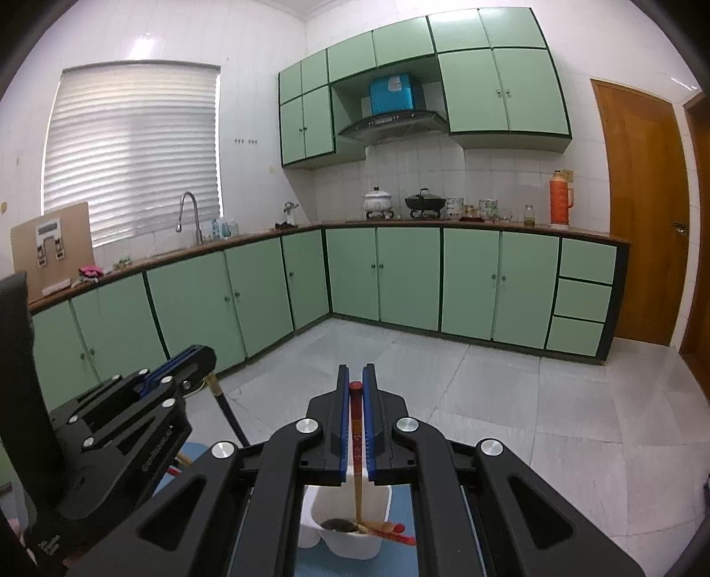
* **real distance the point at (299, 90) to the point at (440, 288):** 6.9 ft
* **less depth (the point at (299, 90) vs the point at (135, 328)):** The point at (135, 328)
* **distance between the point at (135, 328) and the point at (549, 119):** 8.3 ft
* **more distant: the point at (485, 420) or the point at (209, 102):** The point at (209, 102)
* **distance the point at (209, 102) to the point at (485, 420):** 9.2 ft
